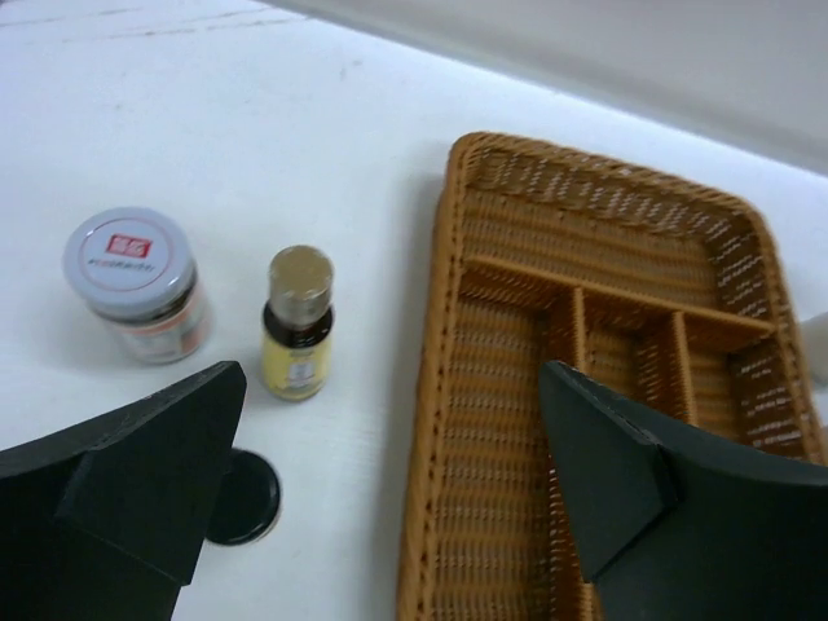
Camera view: the white-lidded jar located at [127, 259] left or right of the gripper? Use a full sentence. Answer: From the hand's current position, the white-lidded jar located at [127, 259] is to the left.
Estimate the distance between the fingertips and the black-capped bottle. Use a full sentence. Answer: The separation between the fingertips and the black-capped bottle measures 10 centimetres.
Is the brown wicker tray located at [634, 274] left or right of the gripper, and by how much? Use a full sentence. Answer: The side offset from the fingertips to the brown wicker tray works out to 21 centimetres right.
Would moving the gripper 11 centimetres in its pointing direction leave it still before the brown wicker tray? Answer yes or no. Answer: yes
how far do the fingers have to go forward to get to the white-lidded jar located at [127, 259]
Use a full sentence. Answer: In the pointing direction, the distance still to close between the jaws and the white-lidded jar located at [127, 259] is 11 centimetres.
